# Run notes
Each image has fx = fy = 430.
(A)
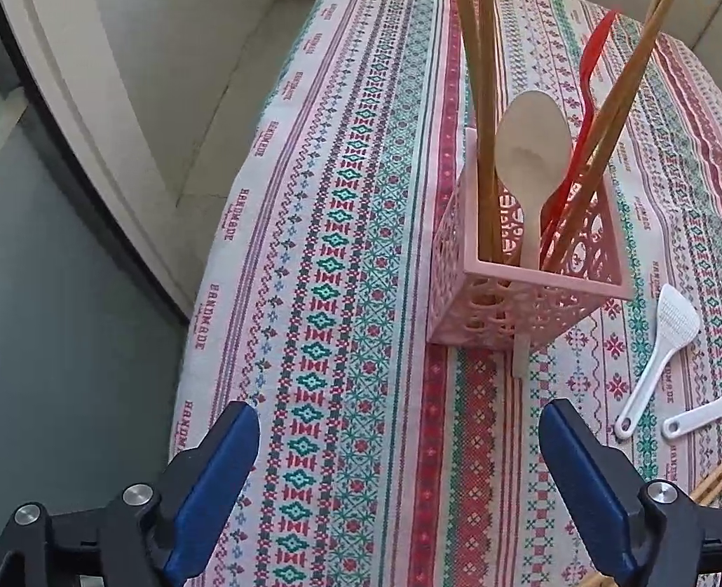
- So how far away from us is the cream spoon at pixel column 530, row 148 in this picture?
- About 17.3 cm
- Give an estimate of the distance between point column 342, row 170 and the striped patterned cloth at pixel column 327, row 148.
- About 2.7 cm
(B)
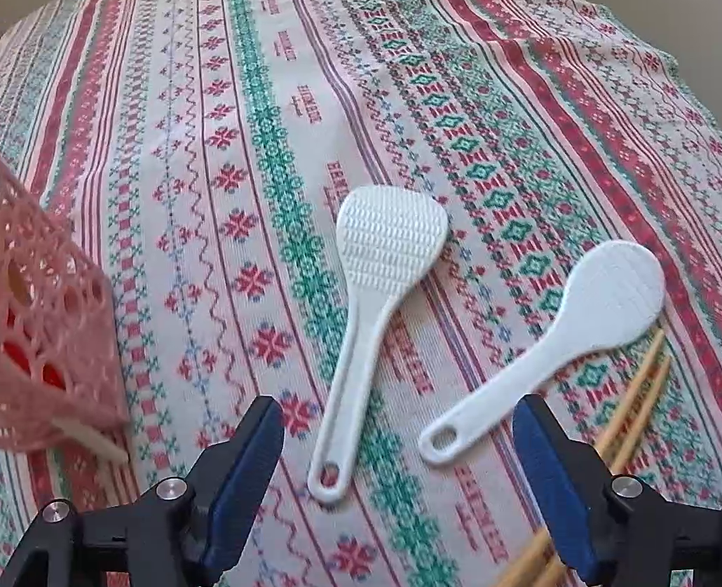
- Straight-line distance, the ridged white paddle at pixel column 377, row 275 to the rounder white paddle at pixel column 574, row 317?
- About 8.5 cm
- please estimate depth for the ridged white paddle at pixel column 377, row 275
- About 17.1 cm
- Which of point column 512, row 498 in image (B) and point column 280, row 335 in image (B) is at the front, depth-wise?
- Point column 512, row 498 in image (B)
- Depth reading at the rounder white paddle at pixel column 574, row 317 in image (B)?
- About 16.7 cm
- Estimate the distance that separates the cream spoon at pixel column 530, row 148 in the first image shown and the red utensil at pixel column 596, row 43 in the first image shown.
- About 5.8 cm
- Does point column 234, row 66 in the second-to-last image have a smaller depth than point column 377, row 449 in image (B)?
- No
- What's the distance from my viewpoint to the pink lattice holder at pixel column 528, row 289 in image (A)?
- About 16.8 cm
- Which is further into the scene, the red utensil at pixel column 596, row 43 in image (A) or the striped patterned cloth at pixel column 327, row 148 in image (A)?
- The striped patterned cloth
